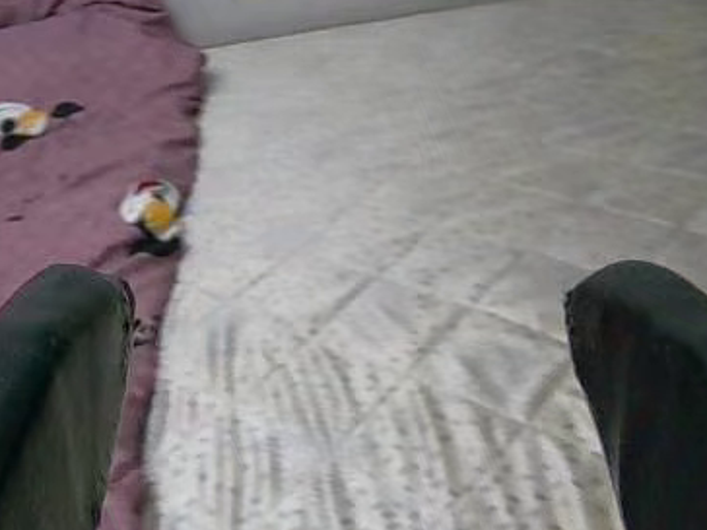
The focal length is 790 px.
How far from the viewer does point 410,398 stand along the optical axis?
0.597 m

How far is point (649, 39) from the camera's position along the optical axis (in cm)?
106.7

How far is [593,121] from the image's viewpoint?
35.68 inches

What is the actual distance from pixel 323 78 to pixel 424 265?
0.453m

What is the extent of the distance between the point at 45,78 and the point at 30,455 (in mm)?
1065

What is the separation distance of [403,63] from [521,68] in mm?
162

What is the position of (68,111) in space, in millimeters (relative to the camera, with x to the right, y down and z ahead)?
(-366, -197, 991)

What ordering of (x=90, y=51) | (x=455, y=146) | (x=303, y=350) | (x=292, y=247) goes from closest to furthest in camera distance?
(x=303, y=350) → (x=292, y=247) → (x=455, y=146) → (x=90, y=51)

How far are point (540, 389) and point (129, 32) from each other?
77.4 cm

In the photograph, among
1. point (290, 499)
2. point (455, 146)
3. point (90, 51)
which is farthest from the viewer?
point (90, 51)

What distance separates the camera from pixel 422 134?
3.027 ft

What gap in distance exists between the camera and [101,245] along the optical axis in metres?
0.744

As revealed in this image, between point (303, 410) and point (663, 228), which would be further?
point (663, 228)

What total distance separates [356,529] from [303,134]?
0.553 metres

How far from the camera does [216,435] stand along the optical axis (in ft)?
1.921

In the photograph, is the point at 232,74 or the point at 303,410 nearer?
the point at 303,410

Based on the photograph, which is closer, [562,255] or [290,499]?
[290,499]

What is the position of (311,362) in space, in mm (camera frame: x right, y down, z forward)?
(-34, 78, 637)

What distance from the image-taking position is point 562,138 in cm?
88.1

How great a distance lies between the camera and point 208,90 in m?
1.094

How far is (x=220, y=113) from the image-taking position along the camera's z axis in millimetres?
1024

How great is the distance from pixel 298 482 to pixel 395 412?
0.090 m

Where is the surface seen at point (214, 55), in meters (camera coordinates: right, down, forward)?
(-0.213, -0.321, 1.194)
